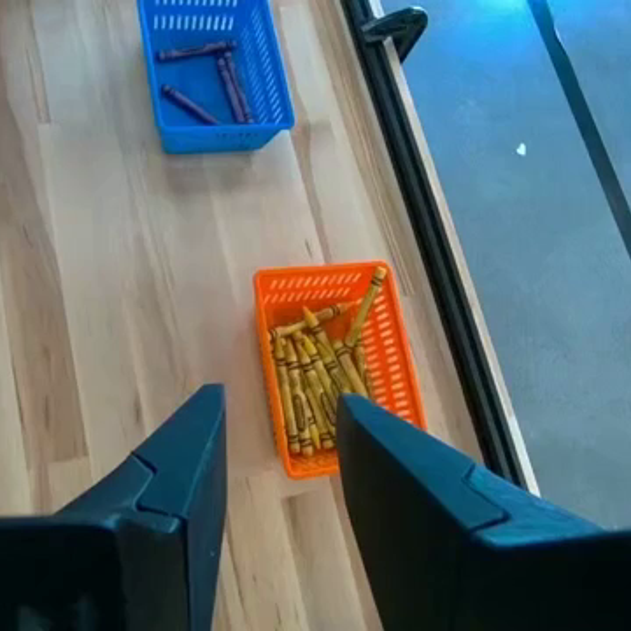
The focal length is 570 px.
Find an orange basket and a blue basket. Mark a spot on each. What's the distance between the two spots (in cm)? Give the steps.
Orange basket: pixel (323, 286), depth ≈ 44.9 cm
Blue basket: pixel (174, 34), depth ≈ 52.4 cm
Gap in the image plane ≈ 27.0 cm
Depth gap = 52.4 - 44.9 = 7.5 cm
Total distance = √(gap in the image plane² + depth gap²) = √(27.0² + 7.5²) = 28.0 cm
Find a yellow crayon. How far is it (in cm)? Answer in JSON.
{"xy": [381, 270], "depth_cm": 44.3}
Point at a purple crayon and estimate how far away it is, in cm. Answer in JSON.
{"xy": [190, 106], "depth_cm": 51.1}
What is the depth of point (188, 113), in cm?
51.2
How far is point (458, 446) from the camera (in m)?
0.484
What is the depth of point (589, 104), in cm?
189.8
